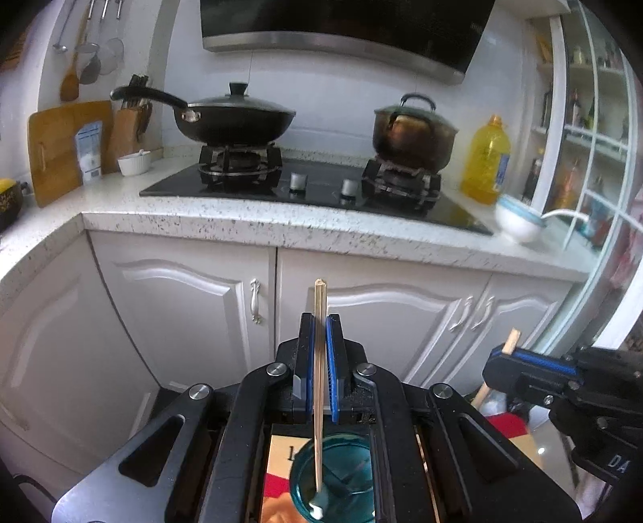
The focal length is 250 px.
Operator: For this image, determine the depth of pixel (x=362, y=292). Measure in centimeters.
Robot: 45.0 centimeters.
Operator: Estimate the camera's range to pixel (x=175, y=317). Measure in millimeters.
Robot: 489 millimeters.
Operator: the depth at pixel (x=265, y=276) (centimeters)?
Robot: 42.3 centimeters.
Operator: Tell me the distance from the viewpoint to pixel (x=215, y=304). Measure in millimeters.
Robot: 463 millimeters.
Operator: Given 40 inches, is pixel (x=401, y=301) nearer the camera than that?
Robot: Yes.
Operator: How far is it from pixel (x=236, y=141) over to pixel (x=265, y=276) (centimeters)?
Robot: 31.9 centimeters.
